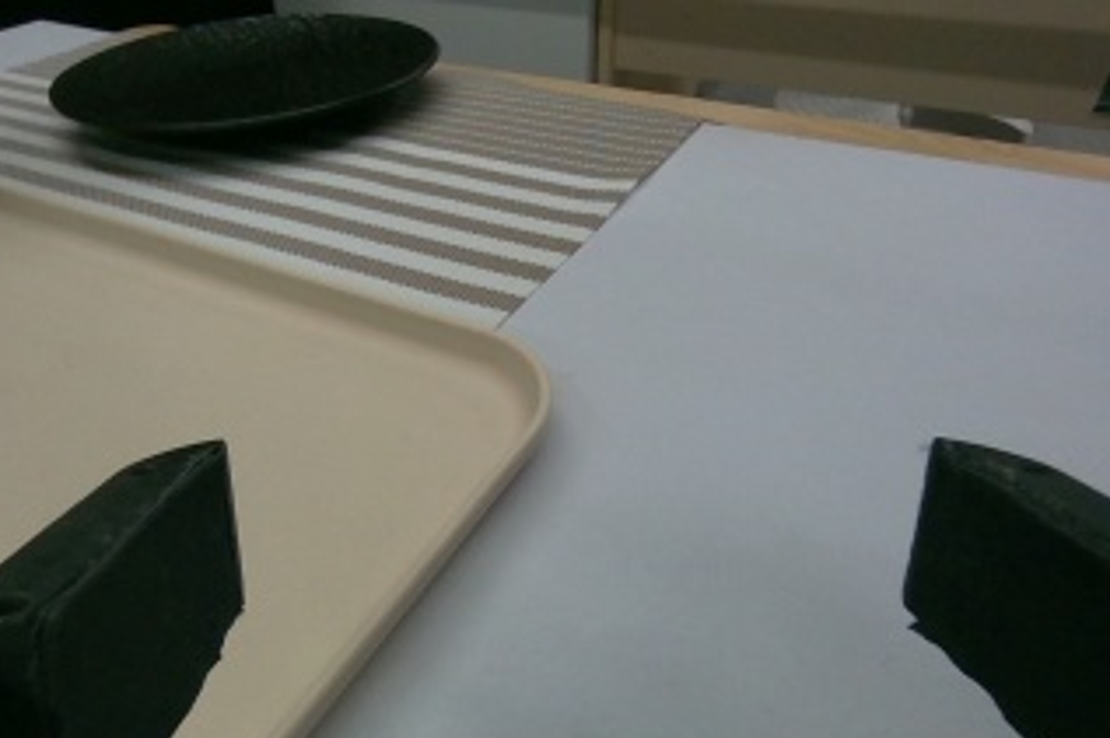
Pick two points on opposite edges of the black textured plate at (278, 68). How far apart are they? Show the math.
True size ≈ 20.0 cm
Edge pixels: (50, 95), (436, 52)
Apparent size = √((436 - 50)² + (95 - 52)²) = 388 px
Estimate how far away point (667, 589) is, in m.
0.169
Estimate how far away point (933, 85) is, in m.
1.182
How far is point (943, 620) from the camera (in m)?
0.094
